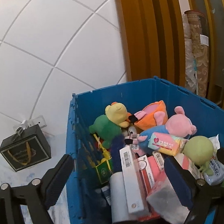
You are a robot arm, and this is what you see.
In this image, the depth of the spot at <88, 177> is roughly 201 millimeters.
In this image, the depth of the round green plush located at <198, 150> is roughly 190 millimeters.
In this image, the depth of the blue bin located at <114, 88> is roughly 549 millimeters.
